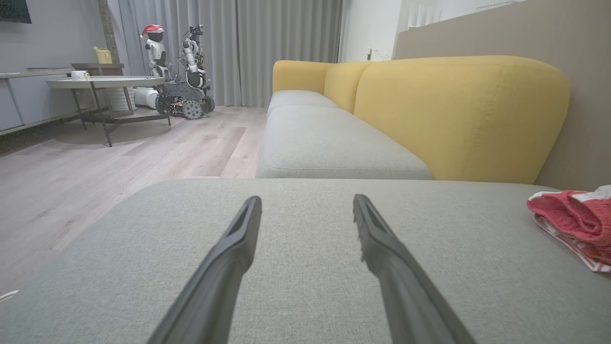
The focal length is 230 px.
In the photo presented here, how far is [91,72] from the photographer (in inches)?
81.69

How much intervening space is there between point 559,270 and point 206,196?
0.542 metres

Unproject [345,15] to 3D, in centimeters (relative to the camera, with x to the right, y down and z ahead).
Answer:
(51.5, -215.8, 295.2)

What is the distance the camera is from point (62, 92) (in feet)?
5.760

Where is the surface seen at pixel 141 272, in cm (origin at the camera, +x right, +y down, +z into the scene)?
(-18.8, 10.3, 26.1)

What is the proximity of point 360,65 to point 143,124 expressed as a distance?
6.744 ft

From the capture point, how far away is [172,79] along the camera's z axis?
3.026m

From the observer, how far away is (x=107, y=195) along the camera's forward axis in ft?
3.503

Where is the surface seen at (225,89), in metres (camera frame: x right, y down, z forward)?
(-1.170, -1.358, 3.388)

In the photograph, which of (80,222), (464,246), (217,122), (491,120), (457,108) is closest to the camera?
(464,246)

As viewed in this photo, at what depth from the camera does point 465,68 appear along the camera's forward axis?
70.6 centimetres

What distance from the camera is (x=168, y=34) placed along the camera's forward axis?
119.05 inches

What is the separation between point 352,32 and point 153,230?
3.017 m

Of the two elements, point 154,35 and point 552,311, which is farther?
point 154,35

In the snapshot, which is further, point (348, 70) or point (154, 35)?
point (154, 35)

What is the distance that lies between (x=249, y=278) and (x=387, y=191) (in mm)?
323

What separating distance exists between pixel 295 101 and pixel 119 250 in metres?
1.664

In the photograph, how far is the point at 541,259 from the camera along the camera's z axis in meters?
0.306

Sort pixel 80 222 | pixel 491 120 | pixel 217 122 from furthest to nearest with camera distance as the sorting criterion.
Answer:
pixel 217 122, pixel 80 222, pixel 491 120

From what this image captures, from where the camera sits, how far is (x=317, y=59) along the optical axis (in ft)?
10.978

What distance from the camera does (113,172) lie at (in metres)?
1.281

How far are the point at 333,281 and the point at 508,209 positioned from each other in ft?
1.290
